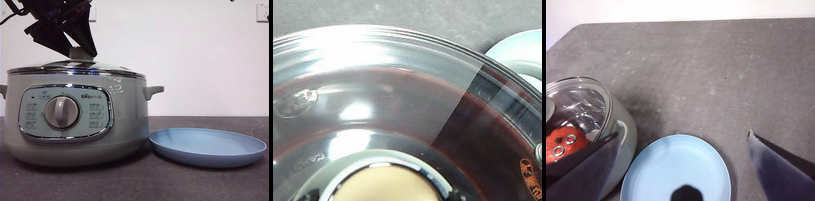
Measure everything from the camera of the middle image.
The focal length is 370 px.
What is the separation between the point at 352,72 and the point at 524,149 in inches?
4.11

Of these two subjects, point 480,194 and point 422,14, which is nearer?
point 480,194

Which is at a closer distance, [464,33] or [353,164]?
[353,164]

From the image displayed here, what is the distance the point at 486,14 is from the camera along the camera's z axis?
0.435m

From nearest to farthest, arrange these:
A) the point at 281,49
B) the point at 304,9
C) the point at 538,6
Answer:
the point at 281,49 → the point at 304,9 → the point at 538,6

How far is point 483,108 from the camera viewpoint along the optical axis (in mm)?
217

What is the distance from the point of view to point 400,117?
0.723 feet

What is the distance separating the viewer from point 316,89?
0.205 meters

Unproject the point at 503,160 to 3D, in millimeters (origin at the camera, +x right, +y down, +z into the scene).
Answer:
(55, 34, 214)

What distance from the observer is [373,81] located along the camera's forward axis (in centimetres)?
21.2

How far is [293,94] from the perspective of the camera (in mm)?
201

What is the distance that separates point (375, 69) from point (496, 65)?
6.9 cm

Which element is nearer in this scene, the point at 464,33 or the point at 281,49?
the point at 281,49

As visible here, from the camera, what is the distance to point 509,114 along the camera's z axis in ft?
0.700

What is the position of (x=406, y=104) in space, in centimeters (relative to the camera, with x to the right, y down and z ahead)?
(-0.1, 0.3, 21.9)

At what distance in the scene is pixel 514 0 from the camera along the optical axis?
1.482 ft

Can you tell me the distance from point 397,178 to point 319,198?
2.9cm

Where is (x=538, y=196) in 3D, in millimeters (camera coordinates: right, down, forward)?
(70, 52, 203)

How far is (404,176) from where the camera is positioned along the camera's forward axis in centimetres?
11.7

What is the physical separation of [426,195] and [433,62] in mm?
113

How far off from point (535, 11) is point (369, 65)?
0.994 feet

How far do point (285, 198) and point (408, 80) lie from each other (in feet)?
0.323

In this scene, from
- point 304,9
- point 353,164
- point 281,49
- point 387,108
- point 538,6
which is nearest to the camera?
point 353,164
